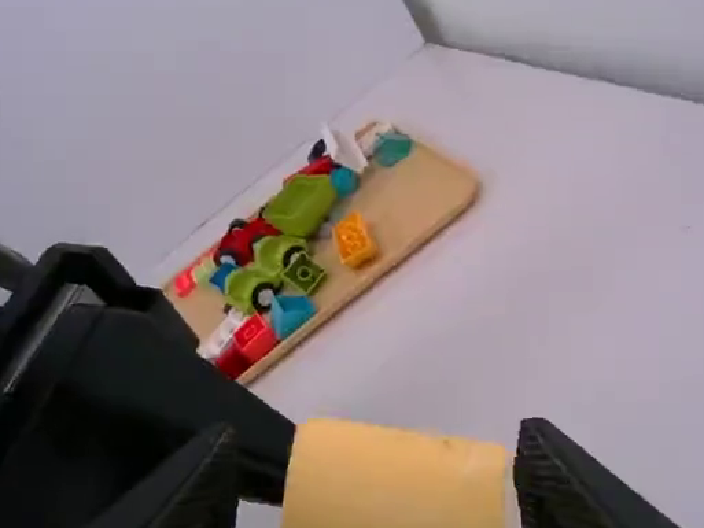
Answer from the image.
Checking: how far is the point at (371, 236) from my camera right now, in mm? 509
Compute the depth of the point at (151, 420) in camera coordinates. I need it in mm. 105
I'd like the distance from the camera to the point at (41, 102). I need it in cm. 66.0
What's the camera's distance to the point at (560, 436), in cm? 8.2
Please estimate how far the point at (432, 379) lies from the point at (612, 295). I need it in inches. 5.2
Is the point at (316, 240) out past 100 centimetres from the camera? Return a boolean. False
